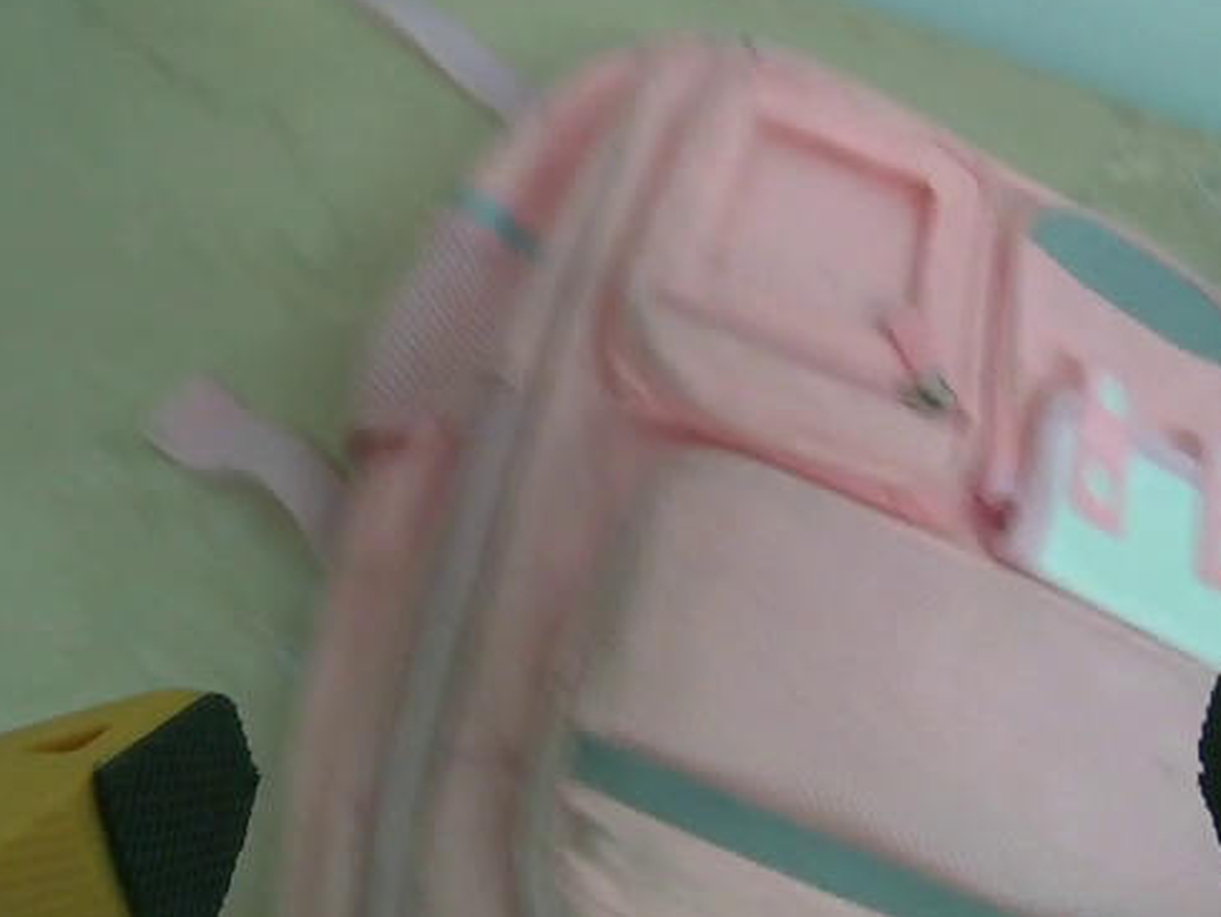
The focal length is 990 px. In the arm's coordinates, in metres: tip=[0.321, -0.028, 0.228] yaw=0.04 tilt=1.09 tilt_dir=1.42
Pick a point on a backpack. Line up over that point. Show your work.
Backpack: pixel (807, 526)
Going straight down, the gripper lands at: (482, 904)
Offset right in the image ~ 0.072 m
Offset up in the image ~ 0.091 m
Image right, in the arm's axes = (cos(yaw), sin(yaw)) = (cos(0.04), sin(0.04)) = (0.999, 0.040)
Image up, in the arm's axes = (-sin(yaw), cos(yaw)) = (-0.040, 0.999)
Move = offset right * image right + offset up * image up = 0.072 * (0.999, 0.040) + 0.091 * (-0.040, 0.999) = (0.068, 0.094) m
Target = tip + move = (0.321, -0.028) + (0.068, 0.094) = (0.389, 0.066) m
Length of the move = sqrt(0.068**2 + 0.094**2) = 0.116 m
Lined up to begin with (within 0.02 m)? 0.116 >= 0.02, so no
